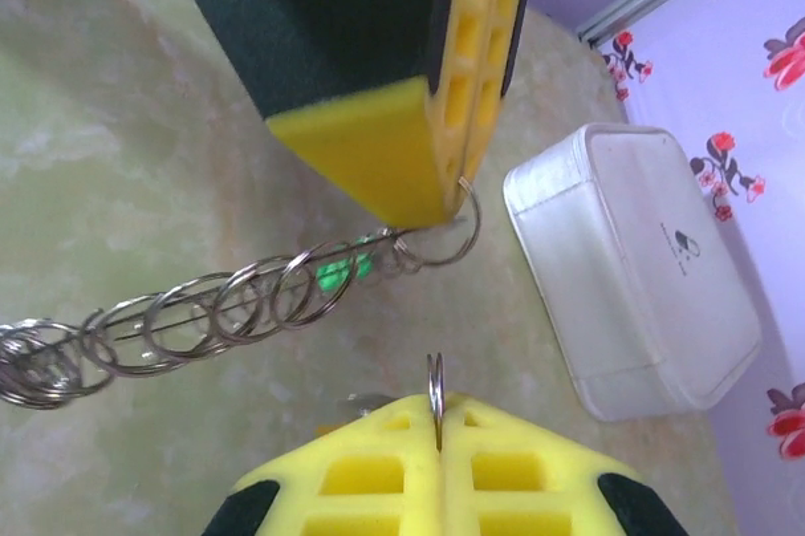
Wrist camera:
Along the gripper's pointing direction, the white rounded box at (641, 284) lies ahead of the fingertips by 28.6 cm.
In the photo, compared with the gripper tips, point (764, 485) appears lower.
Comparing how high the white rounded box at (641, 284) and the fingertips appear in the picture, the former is higher.
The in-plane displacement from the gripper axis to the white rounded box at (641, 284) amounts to 17.0 cm right and 15.0 cm down.
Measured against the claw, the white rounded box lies right.
